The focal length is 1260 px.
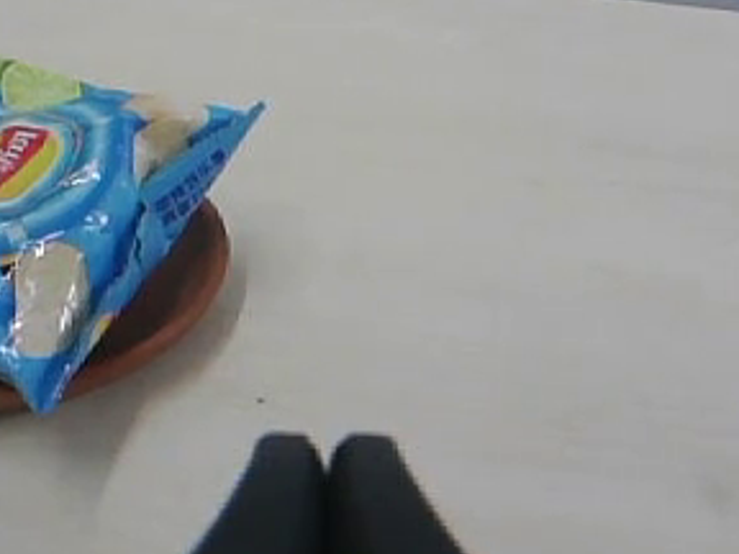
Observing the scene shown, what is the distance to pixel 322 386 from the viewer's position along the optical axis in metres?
0.41

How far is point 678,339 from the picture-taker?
45.5 cm

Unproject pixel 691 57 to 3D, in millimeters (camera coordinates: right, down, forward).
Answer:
(163, -112, 652)

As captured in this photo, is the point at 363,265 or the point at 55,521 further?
the point at 363,265

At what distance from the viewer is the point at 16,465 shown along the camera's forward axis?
368 millimetres

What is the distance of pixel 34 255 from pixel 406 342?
0.13 metres

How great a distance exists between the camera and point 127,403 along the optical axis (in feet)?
1.29

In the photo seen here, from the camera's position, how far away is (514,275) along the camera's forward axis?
0.47 metres

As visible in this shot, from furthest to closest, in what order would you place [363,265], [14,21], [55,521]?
[14,21], [363,265], [55,521]

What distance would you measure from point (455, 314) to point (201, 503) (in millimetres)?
128

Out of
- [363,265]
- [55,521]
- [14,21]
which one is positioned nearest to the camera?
[55,521]

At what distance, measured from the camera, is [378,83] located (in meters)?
0.59

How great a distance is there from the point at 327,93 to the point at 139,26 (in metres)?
0.11

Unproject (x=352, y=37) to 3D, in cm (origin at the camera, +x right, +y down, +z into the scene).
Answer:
(-0.8, -12.1, 63.3)

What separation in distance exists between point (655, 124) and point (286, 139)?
6.83 inches

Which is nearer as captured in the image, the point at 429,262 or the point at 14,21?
the point at 429,262

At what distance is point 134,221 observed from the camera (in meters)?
0.39

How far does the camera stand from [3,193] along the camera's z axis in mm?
390

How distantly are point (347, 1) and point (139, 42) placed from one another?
12.3 centimetres

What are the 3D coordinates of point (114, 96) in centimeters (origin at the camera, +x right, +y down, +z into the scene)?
(-8.9, -6.3, 43.6)

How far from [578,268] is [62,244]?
0.20m

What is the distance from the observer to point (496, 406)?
0.41m
